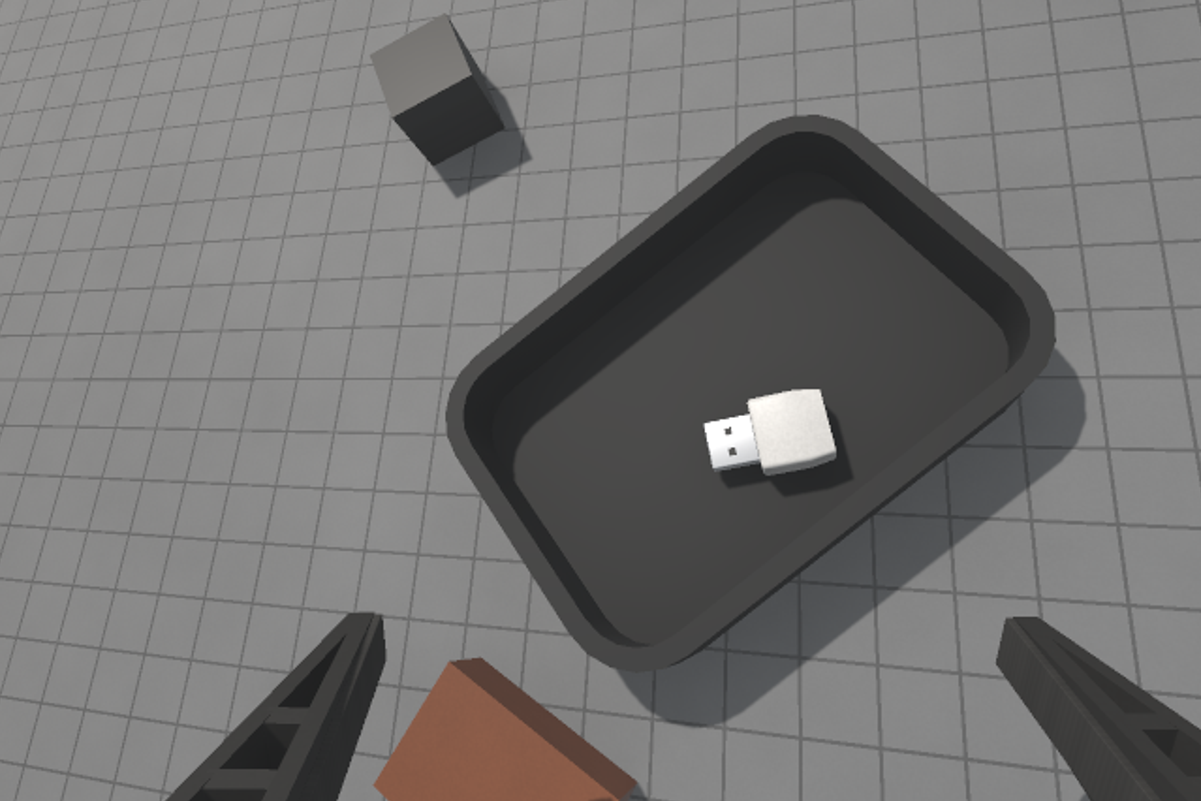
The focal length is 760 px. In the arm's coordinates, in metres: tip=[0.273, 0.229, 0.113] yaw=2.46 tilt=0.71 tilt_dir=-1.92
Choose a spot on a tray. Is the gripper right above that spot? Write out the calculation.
Tray: at (715, 333)
Spot straight below the gripper: (729, 630)
Error right in the image ≈ 0.001 m
Error up in the image ≈ 0.077 m
Image right, in the arm's axes = (cos(yaw), sin(yaw)) = (cos(2.46), sin(2.46)) = (-0.777, 0.630)
Image up, in the arm's axes = (-sin(yaw), cos(yaw)) = (-0.630, -0.777)
Move = error right · image right + error up · image up = 0.001 · (-0.777, 0.630) + 0.077 · (-0.630, -0.777) = (-0.049, -0.059) m
Goal = tip + move = (0.273, 0.229) + (-0.049, -0.059) = (0.224, 0.170) m
Distance to move = √((-0.049)² + (-0.059)²) = 0.077 m
Lined up (within 0.02 m)? 0.077 ≥ 0.02, so no
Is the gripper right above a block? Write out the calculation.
Block: at (500, 773)
Spot straight below the gripper: (729, 630)
Error right in the image ≈ -0.051 m
Error up in the image ≈ -0.030 m
Image right, in the arm's axes = (cos(yaw), sin(yaw)) = (cos(2.46), sin(2.46)) = (-0.777, 0.630)
Image up, in the arm's axes = (-sin(yaw), cos(yaw)) = (-0.630, -0.777)
Move = error right · image right + error up · image up = -0.051 · (-0.777, 0.630) + (-0.030) · (-0.630, -0.777) = (0.059, -0.009) m
Goal = tip + move = (0.273, 0.229) + (0.059, -0.009) = (0.332, 0.220) m
Distance to move = √(0.059² + (-0.009)²) = 0.060 m
Lined up (within 0.02 m)? 0.060 ≥ 0.02, so no
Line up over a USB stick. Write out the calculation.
USB stick: at (775, 435)
Spot straight below the gripper: (729, 630)
Error right in the image ≈ 0.015 m
Error up in the image ≈ 0.045 m
Image right, in the arm's axes = (cos(yaw), sin(yaw)) = (cos(2.46), sin(2.46)) = (-0.777, 0.630)
Image up, in the arm's axes = (-sin(yaw), cos(yaw)) = (-0.630, -0.777)
Move = error right · image right + error up · image up = 0.015 · (-0.777, 0.630) + 0.045 · (-0.630, -0.777) = (-0.040, -0.026) m
Goal = tip + move = (0.273, 0.229) + (-0.040, -0.026) = (0.233, 0.203) m
Distance to move = √((-0.040)² + (-0.026)²) = 0.048 m
Already lined up (within 0.02 m)? 0.048 ≥ 0.02, so no
